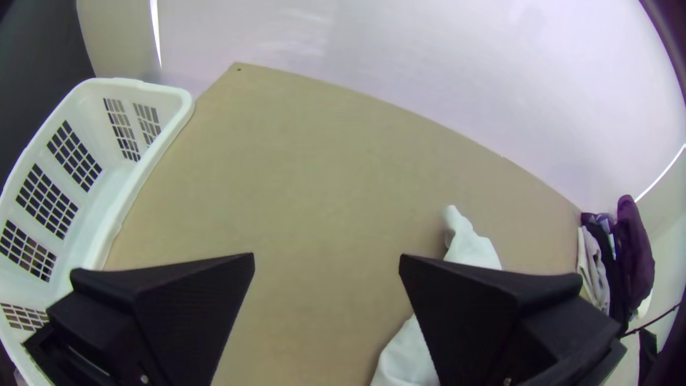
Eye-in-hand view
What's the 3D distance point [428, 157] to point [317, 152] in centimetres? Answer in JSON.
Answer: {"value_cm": 17.7}
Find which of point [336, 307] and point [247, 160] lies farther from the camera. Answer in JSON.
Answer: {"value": "point [247, 160]"}
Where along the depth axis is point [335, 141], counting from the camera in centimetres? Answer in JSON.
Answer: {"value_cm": 33.7}
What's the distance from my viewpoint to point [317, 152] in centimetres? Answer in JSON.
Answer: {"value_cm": 32.1}
